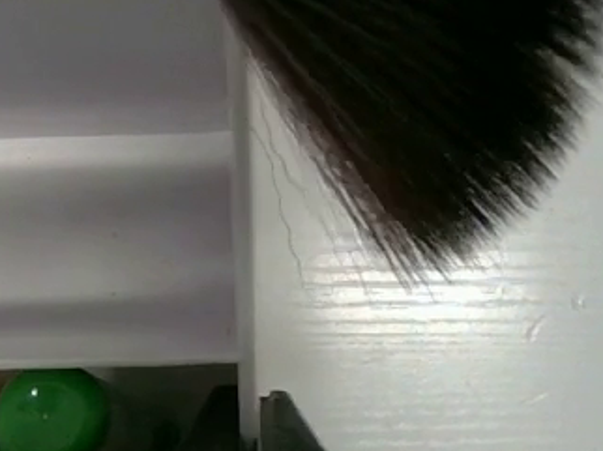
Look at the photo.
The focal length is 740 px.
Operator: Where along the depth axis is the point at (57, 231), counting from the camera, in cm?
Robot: Somewhere near 19.4 cm.
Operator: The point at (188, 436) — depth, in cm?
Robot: Close to 10.9 cm.
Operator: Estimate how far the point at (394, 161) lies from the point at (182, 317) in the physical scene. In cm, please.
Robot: The distance is about 13.5 cm.
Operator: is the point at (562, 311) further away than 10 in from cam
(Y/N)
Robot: N.
